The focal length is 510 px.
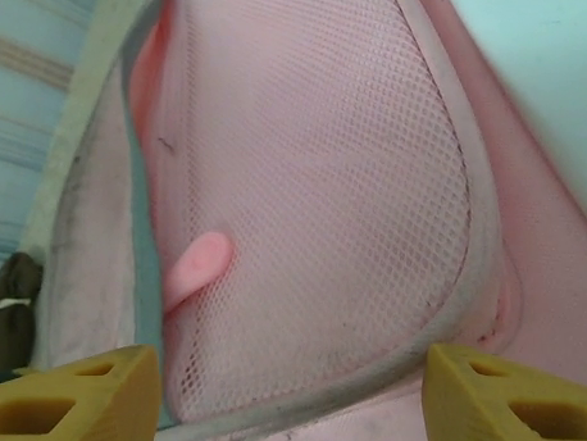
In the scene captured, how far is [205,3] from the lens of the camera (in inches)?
7.92

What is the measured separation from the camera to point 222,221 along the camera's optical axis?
0.153 meters

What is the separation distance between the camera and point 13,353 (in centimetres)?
46.0

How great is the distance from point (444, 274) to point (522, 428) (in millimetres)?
41

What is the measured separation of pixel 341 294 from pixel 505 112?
58 millimetres

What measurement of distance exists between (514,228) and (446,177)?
2.0 cm

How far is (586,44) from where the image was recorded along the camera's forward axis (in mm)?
102

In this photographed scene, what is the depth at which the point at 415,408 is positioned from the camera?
0.407 feet

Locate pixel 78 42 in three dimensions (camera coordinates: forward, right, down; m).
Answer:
(0.604, -0.265, -0.219)

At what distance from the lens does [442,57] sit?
0.118 meters

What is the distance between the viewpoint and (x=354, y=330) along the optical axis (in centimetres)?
11.4

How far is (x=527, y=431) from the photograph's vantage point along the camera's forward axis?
0.065m

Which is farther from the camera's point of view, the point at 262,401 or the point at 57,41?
the point at 57,41

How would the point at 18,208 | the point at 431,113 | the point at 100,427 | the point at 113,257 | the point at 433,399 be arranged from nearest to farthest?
the point at 100,427
the point at 433,399
the point at 431,113
the point at 113,257
the point at 18,208

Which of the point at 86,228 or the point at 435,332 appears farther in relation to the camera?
the point at 86,228

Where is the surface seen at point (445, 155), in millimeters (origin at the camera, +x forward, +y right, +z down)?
(111, 34, -14)

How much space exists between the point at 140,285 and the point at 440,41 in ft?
0.352

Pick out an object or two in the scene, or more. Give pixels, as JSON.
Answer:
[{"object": "mesh pocket", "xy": [318, 164]}]
